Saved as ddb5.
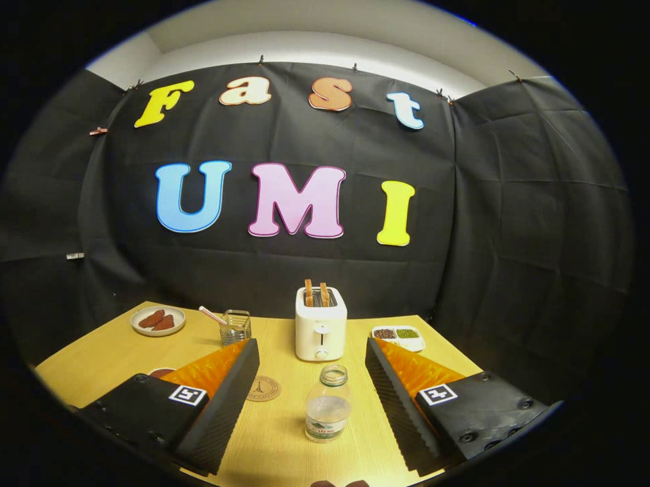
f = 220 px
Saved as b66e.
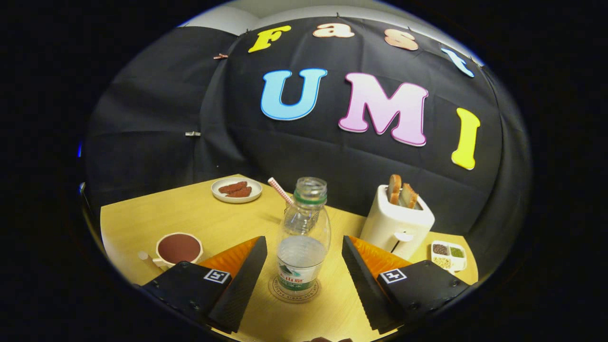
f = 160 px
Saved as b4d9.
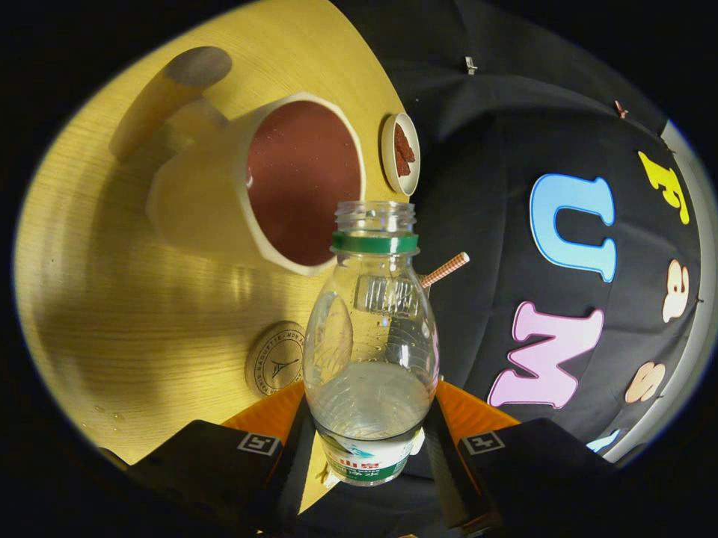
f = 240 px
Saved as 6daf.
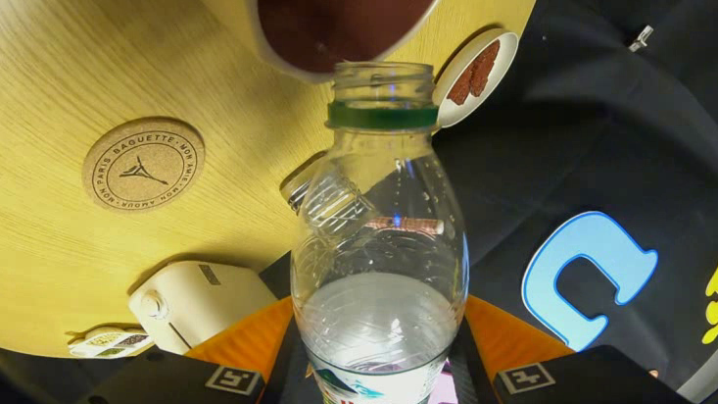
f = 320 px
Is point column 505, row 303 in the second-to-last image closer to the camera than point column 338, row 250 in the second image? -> Nope
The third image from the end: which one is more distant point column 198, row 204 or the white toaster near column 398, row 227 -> Point column 198, row 204
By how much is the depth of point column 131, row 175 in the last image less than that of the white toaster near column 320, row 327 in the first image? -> 10.4 inches
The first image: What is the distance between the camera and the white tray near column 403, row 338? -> 22.5 inches
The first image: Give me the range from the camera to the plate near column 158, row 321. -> 20.4 inches
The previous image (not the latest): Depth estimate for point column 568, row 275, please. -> 17.2 inches
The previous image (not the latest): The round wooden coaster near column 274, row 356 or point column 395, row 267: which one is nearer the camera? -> Point column 395, row 267
